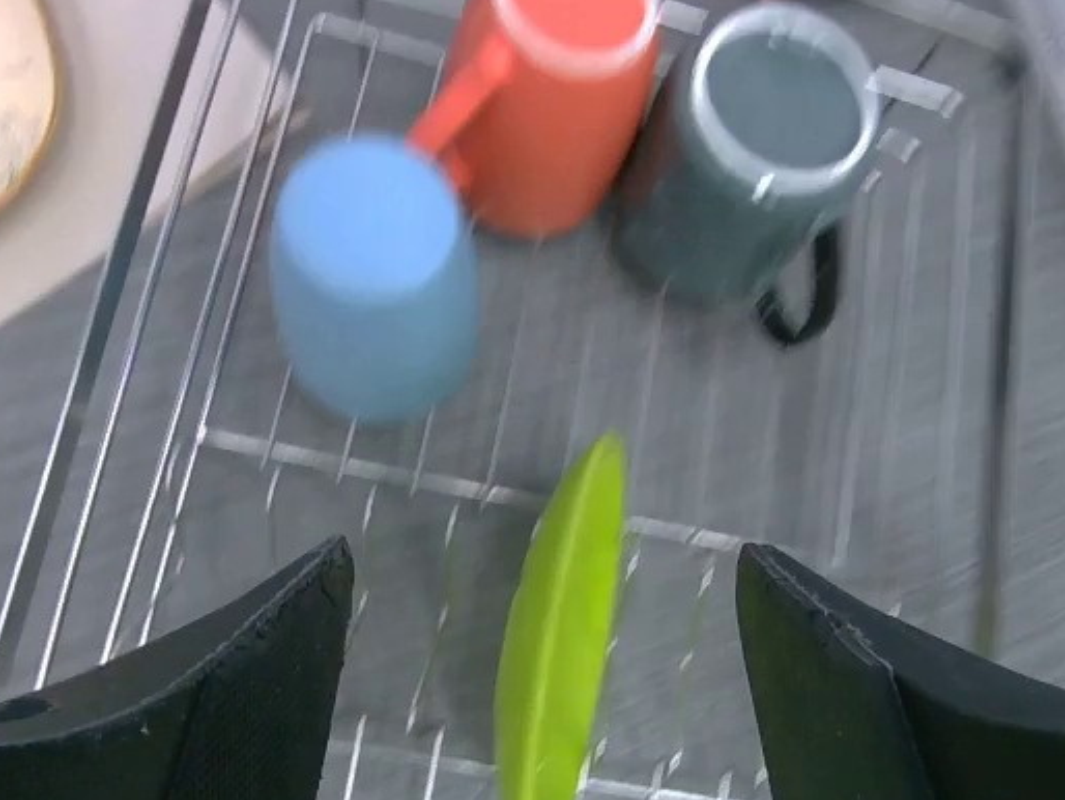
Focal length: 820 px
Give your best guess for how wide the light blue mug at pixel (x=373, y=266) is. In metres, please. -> 0.062 m.
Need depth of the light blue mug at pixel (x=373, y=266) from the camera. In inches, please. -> 9.2 in.
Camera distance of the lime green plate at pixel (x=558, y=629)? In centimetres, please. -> 23.8 cm.
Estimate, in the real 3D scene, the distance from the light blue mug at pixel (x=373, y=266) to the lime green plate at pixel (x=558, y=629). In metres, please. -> 0.118 m.
